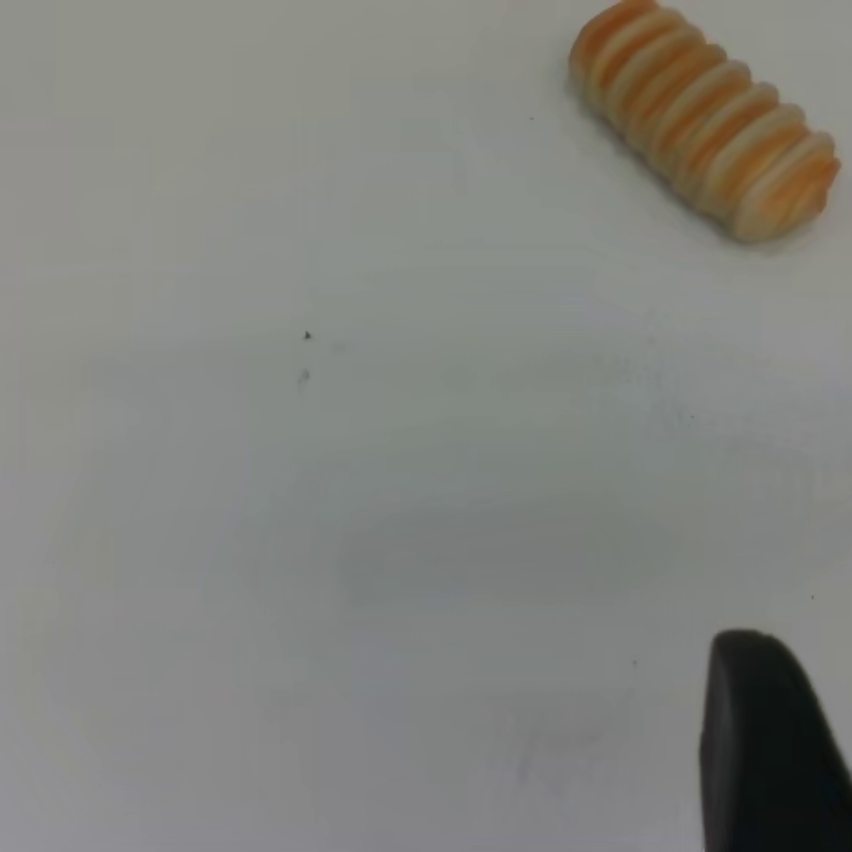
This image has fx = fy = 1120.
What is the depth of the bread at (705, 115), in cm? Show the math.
Physical size ≈ 6.0 cm
Edge pixels: (659, 171), (746, 66)
Apparent size = √((746 - 659)² + (171 - 66)²) = 136 px
Distance = focal length · physical size / apparent size = 1120 · 6.0 / 136 = 49.4 cm
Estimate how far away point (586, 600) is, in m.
0.445
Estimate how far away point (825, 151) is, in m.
0.503
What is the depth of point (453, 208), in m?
0.535
